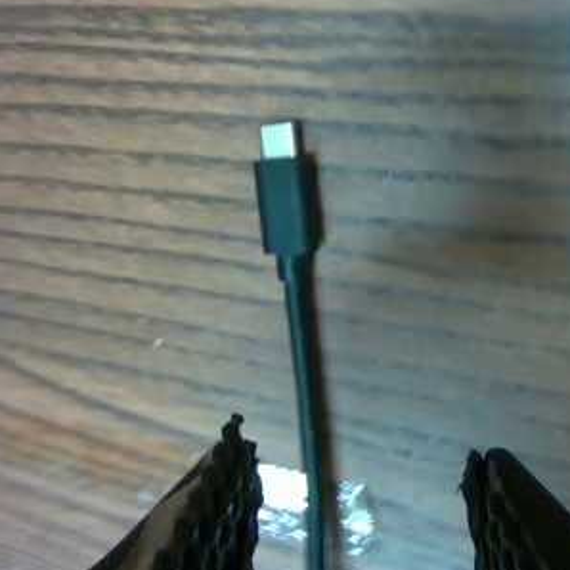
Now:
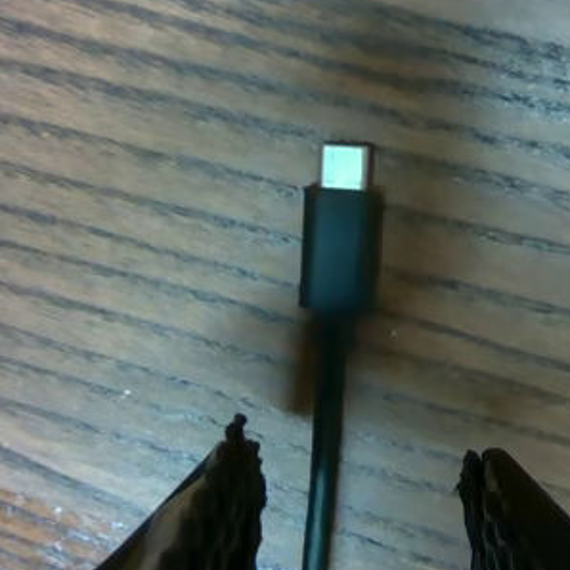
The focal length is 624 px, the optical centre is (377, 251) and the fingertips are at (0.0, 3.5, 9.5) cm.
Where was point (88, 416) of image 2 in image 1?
[136, 363]
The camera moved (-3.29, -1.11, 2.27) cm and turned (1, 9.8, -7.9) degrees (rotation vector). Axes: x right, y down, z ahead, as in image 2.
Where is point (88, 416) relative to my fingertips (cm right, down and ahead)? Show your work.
In image 1: (136, 363)
Lens distortion: small
Corrected for the turn = (136, 363) rotated by (-1, -9.8, 7.9) degrees = (-13, 340)
Shift in x = -13 - 88 = -101 px
Pixels from centre = -13 - 377 = -390 px
Depth = (focal length × move right - pixels from centre × move ahead) / shift = (624 × (-3.29) - (-390) × 2.27) / (-101) = (-2052.96 - (-885.3)) / (-101) = -1167.66 / (-101) = 11.6 cm
Right of the camera = (x - centre x) × depth / focal length = (88 - 377) × 11.6 / 624 = -5.4 cm
Down from the camera = (y - centre y) × depth / focal length = (416 - 251) × 11.6 / 624 = 3.1 cm
From the fingertips = (right, down, depth) - fingertips = (-5.4, 3.1, 11.6) - (0.0, 3.5, 9.5) = (-5.4, -0.4, 2.1) cm
Between the fingers? no
